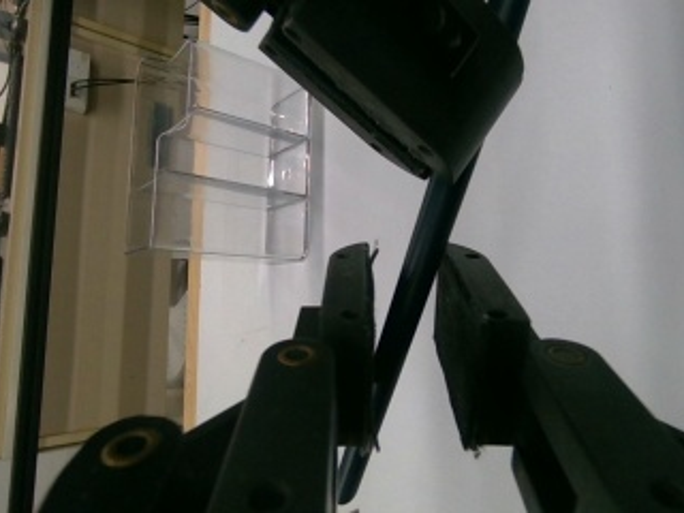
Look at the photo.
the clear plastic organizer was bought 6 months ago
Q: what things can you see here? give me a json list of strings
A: ["clear plastic organizer", "dark thin rod", "black gripper fingers", "white surface"]
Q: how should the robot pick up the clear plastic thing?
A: gently, by an edge, so it doesn't crack
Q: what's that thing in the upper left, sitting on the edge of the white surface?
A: a clear plastic organizer
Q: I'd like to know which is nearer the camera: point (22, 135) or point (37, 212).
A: point (37, 212)
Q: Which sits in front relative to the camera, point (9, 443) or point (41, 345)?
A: point (41, 345)
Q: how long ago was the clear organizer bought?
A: 6 months ago
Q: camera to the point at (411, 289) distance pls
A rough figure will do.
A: 80 millimeters
